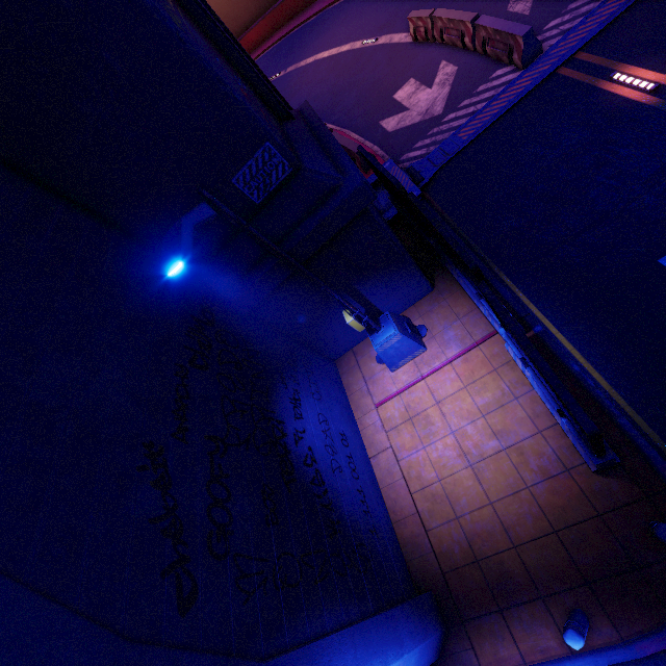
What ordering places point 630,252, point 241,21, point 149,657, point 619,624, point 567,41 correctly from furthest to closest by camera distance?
point 241,21, point 567,41, point 630,252, point 619,624, point 149,657

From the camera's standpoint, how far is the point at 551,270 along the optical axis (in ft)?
23.5

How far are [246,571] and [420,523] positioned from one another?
400cm

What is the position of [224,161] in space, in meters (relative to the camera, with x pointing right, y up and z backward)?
(-1.77, 2.78, -5.41)

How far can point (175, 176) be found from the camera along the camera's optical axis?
211 inches

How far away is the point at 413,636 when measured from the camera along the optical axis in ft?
16.4

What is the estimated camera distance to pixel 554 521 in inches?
214

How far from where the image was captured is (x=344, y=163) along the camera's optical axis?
599cm

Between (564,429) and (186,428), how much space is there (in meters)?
5.93

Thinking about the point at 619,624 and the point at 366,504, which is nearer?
the point at 619,624

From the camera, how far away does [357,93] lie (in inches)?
609

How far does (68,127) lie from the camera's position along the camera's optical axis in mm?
4559

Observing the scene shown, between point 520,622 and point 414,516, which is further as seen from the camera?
point 414,516

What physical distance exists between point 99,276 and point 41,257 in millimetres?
672

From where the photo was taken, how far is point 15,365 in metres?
3.32

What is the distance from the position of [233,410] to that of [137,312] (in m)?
2.06

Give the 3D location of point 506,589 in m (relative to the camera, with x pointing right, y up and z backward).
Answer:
(2.85, -4.22, -5.48)

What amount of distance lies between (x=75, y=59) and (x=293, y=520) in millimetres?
6737

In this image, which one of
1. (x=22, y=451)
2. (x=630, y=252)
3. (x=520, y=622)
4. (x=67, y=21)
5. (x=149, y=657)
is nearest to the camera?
(x=149, y=657)

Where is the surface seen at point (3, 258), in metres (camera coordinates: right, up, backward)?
(-3.82, 0.86, -3.87)

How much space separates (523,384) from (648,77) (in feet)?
25.0

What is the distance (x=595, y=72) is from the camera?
27.3 feet

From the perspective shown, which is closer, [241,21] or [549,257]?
[549,257]
